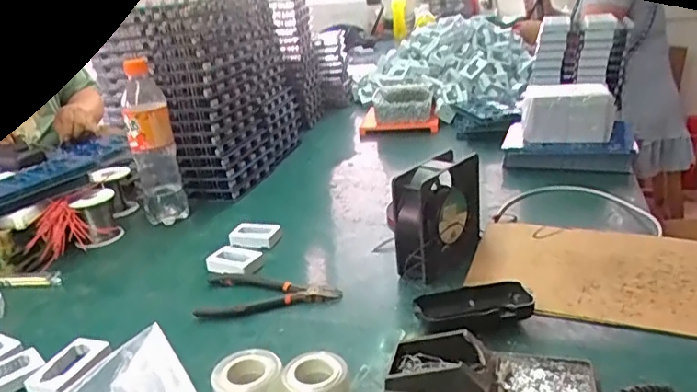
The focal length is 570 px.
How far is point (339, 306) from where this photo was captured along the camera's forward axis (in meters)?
0.60

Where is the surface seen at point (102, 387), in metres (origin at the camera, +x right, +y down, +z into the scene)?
(-0.152, 0.119, 0.354)

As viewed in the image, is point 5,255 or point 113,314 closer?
point 113,314

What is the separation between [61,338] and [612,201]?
70.5cm

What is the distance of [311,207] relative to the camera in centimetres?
87.4

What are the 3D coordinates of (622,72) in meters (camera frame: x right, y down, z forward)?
(0.654, -0.295, 1.360)

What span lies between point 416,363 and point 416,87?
0.83 meters

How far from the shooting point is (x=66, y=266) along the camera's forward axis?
74.9 centimetres

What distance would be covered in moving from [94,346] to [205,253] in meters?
0.21

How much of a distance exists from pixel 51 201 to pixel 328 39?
990mm

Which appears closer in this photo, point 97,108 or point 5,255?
point 5,255

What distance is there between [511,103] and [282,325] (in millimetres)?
891

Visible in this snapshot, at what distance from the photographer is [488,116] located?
1.11m

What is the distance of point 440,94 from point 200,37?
23.44 inches

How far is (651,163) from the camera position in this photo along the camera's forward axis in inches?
67.44

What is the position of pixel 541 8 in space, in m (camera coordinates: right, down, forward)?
(0.806, -0.783, 2.387)

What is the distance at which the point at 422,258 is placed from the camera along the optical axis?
2.057 feet

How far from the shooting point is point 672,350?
0.49 metres

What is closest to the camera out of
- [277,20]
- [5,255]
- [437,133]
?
[5,255]

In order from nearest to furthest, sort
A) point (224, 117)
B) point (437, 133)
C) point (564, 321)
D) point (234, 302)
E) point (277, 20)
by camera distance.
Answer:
point (564, 321) → point (234, 302) → point (224, 117) → point (437, 133) → point (277, 20)

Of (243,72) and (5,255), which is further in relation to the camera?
(243,72)

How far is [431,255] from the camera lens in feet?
2.07

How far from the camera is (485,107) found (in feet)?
3.85
